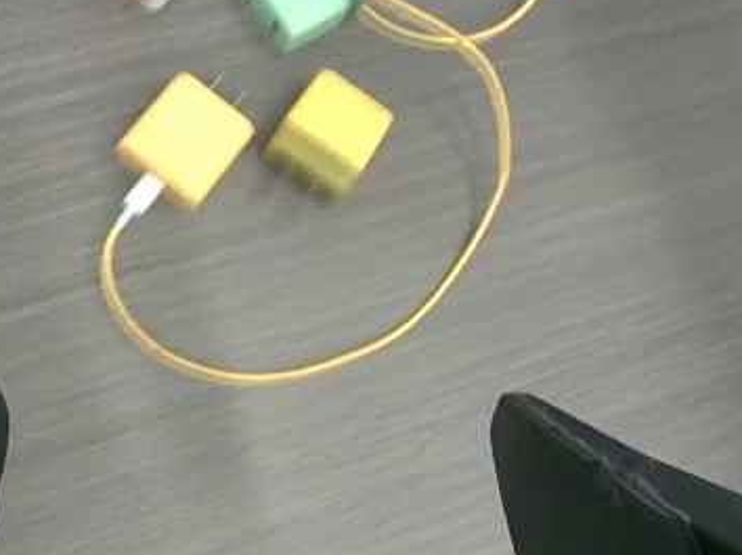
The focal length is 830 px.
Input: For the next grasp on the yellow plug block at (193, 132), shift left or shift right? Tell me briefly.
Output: left
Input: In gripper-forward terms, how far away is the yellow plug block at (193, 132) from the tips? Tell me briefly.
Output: About 19.8 cm.
